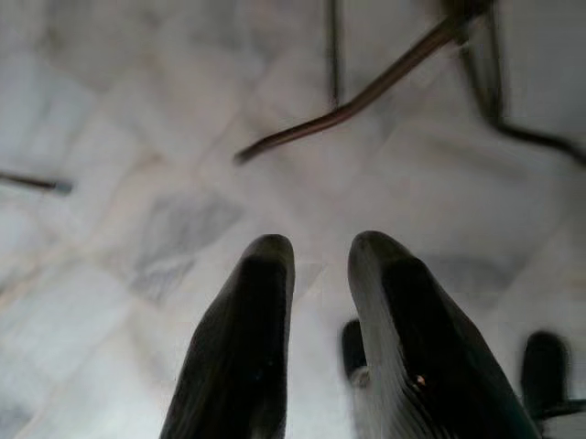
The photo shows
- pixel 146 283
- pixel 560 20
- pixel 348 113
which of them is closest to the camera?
pixel 348 113

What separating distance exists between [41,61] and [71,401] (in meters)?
0.749

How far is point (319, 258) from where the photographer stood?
692 mm

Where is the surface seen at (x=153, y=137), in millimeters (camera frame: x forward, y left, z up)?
(810, 309, 180)

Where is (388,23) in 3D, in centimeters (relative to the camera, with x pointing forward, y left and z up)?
(81.1, -20.6, 43.3)

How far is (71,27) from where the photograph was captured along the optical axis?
0.868 m

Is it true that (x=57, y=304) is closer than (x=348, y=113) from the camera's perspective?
No

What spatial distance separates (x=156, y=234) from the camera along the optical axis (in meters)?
0.752

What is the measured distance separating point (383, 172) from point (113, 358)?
63.9 cm

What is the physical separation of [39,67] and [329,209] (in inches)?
29.62

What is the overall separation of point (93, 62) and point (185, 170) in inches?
13.80

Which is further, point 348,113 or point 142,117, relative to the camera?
point 142,117

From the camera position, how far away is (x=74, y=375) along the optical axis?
2.300 ft

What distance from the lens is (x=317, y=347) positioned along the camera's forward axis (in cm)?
65.1

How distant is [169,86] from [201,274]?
432 millimetres

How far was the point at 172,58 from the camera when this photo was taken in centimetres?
83.4

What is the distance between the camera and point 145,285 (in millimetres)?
719

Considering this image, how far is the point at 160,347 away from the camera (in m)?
0.684

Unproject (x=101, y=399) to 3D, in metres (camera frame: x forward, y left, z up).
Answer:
(0.681, 0.356, -0.330)

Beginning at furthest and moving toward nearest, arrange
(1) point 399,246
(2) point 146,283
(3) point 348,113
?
1. (2) point 146,283
2. (3) point 348,113
3. (1) point 399,246

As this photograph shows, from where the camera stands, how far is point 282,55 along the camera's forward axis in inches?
32.15

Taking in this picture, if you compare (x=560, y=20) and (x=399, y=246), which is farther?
(x=560, y=20)

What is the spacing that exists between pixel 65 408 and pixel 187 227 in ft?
1.313
